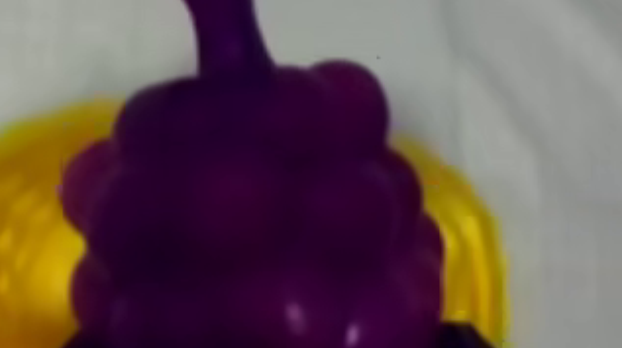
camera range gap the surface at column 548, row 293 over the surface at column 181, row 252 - 9.6in
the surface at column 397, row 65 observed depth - 14.0in
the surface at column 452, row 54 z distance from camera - 14.3in
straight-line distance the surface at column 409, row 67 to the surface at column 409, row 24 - 0.9in
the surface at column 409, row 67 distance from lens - 14.0in
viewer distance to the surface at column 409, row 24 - 14.2in
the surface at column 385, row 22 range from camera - 14.1in
